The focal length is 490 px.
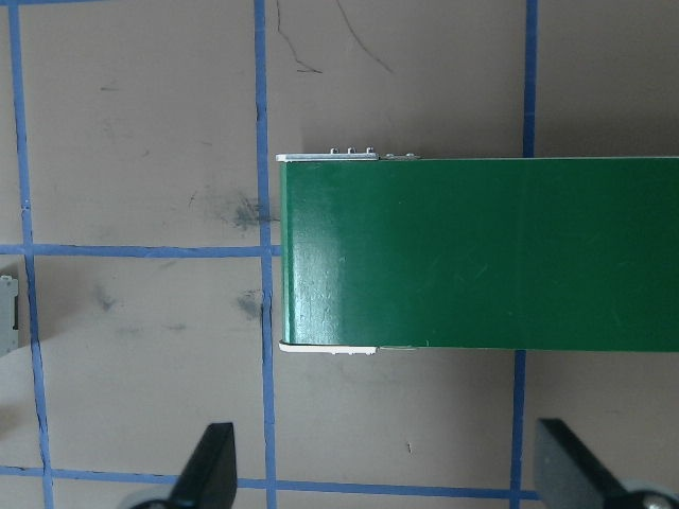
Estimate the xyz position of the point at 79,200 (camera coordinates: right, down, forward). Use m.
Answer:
(-0.261, -0.052, 0.483)

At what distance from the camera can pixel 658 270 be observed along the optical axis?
38.4 cm

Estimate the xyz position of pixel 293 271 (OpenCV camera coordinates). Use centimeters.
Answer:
(-4.2, 1.5, 40.1)

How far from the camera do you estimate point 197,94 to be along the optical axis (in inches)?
18.18

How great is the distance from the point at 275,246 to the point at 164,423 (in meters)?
0.217

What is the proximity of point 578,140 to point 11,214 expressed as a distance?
0.549 meters

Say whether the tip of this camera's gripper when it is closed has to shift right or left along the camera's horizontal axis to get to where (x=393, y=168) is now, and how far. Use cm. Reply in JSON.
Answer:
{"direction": "right", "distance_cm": 2.7}

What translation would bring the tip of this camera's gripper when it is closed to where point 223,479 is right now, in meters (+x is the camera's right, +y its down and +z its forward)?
(-0.044, 0.002, -0.029)

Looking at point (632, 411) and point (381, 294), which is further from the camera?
point (632, 411)

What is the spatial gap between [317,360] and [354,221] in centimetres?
16.0

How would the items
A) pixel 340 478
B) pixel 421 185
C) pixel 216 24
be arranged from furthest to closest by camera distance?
pixel 340 478 > pixel 216 24 > pixel 421 185

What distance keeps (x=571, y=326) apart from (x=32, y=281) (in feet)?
1.669

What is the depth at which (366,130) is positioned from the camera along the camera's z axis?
0.453 meters

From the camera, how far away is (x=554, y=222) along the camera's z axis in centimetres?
38.5

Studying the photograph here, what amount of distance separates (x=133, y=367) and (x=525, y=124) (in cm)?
44.6

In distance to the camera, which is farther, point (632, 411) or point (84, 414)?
point (84, 414)

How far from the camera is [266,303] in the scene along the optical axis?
478 mm

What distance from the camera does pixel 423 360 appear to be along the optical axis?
472 mm

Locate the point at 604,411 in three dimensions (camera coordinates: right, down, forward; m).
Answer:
(0.246, 0.150, 0.463)

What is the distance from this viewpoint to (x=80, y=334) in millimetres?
498

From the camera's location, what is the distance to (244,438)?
1.626ft

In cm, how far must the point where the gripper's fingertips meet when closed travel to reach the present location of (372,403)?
33.2

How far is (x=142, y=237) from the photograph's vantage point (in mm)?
481

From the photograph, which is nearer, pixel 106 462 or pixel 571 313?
pixel 571 313

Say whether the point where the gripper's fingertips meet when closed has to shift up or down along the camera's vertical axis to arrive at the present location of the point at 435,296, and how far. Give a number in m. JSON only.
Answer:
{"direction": "up", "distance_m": 0.024}

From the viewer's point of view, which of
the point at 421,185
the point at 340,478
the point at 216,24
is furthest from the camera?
the point at 340,478

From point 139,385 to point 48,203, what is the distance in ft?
0.668
